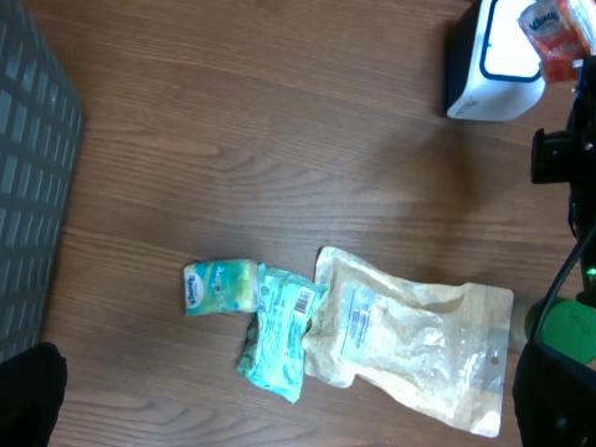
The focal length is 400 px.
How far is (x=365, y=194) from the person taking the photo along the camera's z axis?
471mm

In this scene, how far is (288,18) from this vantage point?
0.470m

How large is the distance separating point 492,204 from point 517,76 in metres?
0.145

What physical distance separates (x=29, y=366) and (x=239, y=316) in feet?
1.196

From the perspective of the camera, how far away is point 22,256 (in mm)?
329

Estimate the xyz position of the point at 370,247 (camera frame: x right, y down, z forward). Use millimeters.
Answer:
(83, 28, 468)

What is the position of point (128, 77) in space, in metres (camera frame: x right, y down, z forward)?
(-0.189, -0.162, 0.438)

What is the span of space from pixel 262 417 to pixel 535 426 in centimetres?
39.5

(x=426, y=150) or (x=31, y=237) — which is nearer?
(x=31, y=237)

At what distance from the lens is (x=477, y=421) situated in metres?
0.434

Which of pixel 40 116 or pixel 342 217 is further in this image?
pixel 342 217

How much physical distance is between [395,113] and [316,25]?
14.0cm

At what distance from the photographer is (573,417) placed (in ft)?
0.267

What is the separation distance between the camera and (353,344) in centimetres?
42.1

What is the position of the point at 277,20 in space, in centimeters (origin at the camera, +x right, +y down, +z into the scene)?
(-2.4, -23.7, 46.8)

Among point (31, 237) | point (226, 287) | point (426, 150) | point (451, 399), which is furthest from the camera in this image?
point (426, 150)

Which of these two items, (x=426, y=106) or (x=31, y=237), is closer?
(x=31, y=237)

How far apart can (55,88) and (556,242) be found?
0.567 m

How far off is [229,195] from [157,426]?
261mm

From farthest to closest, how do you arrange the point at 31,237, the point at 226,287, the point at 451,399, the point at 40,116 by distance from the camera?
the point at 451,399
the point at 226,287
the point at 31,237
the point at 40,116

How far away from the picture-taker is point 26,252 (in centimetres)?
33.6

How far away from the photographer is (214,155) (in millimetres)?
447

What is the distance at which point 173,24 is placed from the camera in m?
0.449
